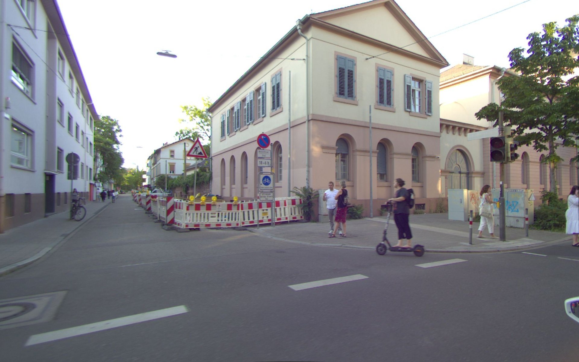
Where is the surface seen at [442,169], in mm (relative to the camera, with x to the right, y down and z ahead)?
(9527, -852, 18725)

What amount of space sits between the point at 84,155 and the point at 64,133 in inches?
427

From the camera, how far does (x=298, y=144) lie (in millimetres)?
14048

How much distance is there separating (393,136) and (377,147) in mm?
1031

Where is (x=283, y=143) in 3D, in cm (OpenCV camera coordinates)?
(-41, -198, 1531)

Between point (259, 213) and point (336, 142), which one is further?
point (336, 142)

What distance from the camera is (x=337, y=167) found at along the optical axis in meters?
14.6

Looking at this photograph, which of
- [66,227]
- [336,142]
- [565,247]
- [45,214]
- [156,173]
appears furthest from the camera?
[156,173]

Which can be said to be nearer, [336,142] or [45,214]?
[336,142]

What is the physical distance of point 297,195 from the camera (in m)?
13.1

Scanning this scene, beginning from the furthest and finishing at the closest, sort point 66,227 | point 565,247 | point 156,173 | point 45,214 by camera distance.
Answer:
point 156,173
point 45,214
point 66,227
point 565,247

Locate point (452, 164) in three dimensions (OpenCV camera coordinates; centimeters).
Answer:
(1071, -122, 1982)

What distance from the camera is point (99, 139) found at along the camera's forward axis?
138 ft

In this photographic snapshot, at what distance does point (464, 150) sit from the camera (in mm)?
20106

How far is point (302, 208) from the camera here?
13.4 m

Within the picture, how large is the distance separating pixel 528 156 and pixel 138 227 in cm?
2816

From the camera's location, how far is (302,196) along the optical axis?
44.1 feet

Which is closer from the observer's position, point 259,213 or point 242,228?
point 242,228

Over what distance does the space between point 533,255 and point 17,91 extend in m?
18.3

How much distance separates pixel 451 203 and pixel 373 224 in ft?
17.8

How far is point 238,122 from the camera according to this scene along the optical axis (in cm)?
2106

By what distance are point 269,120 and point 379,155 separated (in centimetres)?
634

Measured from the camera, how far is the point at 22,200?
12800mm
